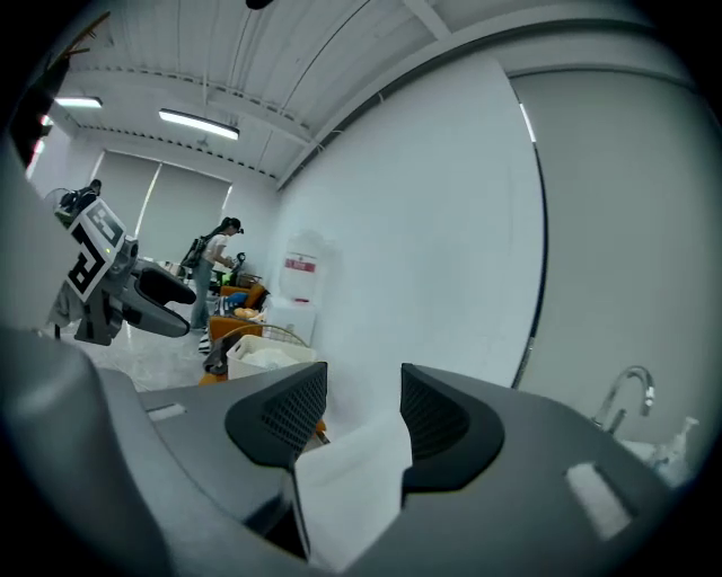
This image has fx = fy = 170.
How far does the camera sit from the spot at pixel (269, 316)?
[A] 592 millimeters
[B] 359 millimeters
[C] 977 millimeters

[C] 977 millimeters

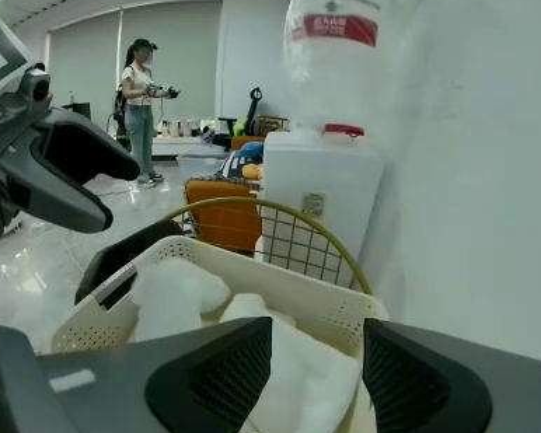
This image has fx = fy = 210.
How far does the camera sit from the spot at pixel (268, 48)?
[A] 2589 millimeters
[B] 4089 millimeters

[A] 2589 millimeters

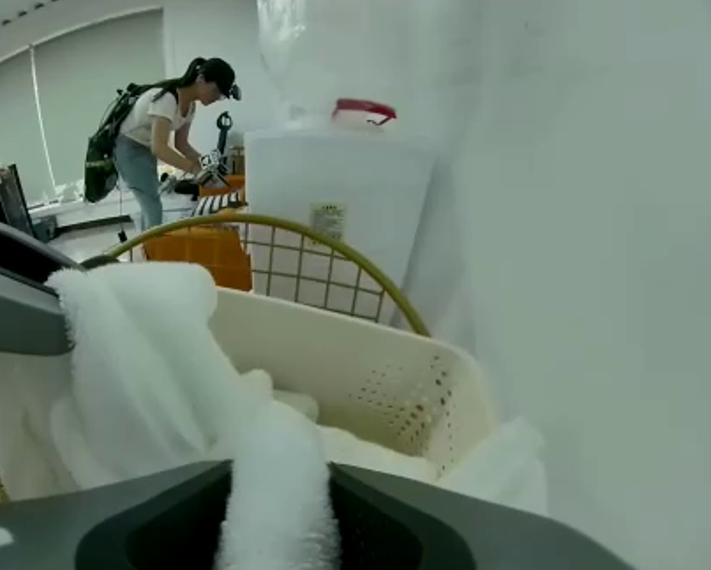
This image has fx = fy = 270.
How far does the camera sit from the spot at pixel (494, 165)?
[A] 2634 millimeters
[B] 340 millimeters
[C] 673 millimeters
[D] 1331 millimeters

[B] 340 millimeters

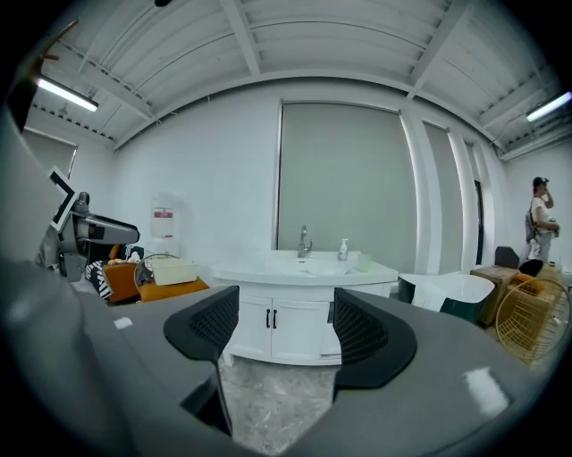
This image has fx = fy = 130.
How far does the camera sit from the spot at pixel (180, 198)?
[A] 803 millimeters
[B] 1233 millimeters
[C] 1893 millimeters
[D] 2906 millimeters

[B] 1233 millimeters

